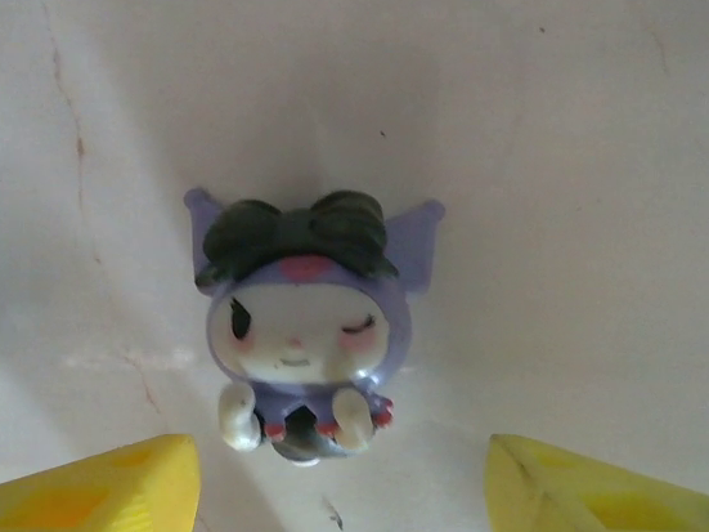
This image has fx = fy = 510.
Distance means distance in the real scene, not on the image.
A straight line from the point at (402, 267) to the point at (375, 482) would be 5.6 centimeters long.
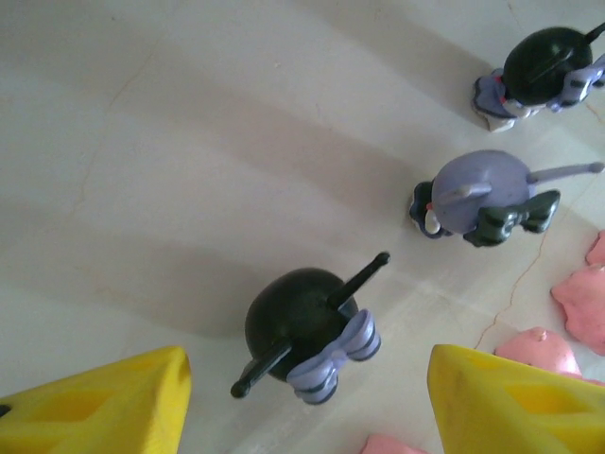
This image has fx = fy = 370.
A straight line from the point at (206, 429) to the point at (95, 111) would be 13.1 centimeters long.
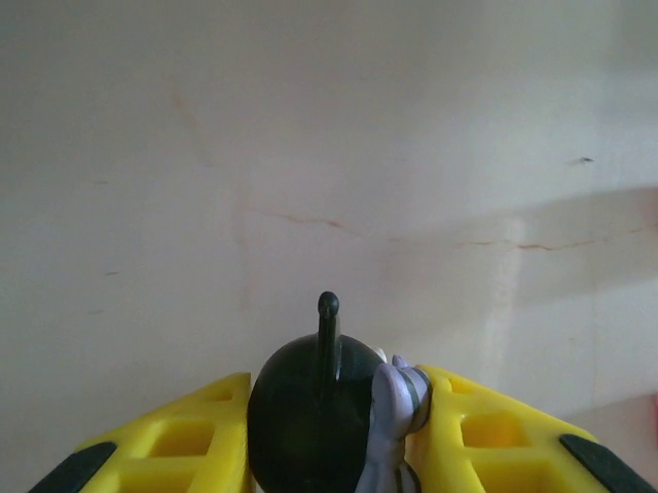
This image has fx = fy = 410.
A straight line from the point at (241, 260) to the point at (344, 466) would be 8.7 centimeters long.
